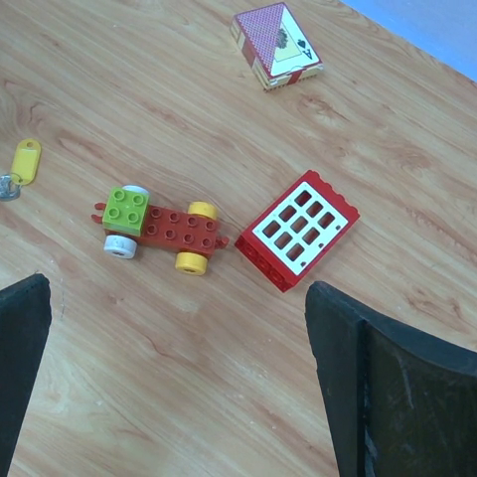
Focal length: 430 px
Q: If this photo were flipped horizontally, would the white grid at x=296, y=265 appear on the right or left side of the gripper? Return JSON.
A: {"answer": "left"}
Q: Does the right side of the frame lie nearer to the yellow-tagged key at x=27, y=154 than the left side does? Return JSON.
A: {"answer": "no"}
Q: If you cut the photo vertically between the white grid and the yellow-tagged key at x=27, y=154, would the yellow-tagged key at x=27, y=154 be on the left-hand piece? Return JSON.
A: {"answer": "yes"}
